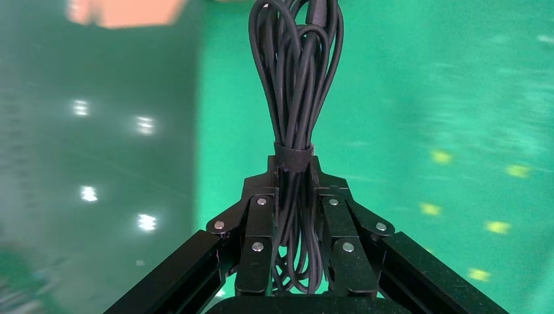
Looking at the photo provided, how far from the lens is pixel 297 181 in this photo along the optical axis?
0.151 meters

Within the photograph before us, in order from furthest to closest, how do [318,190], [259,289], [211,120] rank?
1. [211,120]
2. [318,190]
3. [259,289]

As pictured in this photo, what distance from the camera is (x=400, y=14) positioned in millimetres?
290

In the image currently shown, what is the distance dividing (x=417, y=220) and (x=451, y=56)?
17.8 cm

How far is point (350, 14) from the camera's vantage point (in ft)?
1.022

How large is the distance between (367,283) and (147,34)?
48.7 centimetres

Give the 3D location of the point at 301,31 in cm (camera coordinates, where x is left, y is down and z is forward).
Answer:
(-1.0, -5.7, 12.4)

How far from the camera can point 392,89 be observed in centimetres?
30.7

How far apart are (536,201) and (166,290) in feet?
1.108

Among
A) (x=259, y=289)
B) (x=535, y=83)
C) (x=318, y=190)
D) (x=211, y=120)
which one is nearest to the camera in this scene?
(x=259, y=289)

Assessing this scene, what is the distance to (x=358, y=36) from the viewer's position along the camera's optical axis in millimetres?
313

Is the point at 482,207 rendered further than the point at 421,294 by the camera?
Yes

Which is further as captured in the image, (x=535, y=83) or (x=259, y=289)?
(x=535, y=83)

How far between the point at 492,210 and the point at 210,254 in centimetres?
31.0

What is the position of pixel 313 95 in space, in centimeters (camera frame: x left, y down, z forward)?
(-1.7, -3.1, 13.8)

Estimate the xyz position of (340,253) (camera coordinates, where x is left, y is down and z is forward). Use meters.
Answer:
(-0.020, 0.030, 0.092)

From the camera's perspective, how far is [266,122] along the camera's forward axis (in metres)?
0.362

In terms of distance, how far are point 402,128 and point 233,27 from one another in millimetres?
238

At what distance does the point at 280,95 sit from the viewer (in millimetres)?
138

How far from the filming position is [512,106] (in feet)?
0.859

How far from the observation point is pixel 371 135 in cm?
32.8

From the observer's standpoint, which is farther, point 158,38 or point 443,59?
point 158,38

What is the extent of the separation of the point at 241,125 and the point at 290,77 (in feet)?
0.824
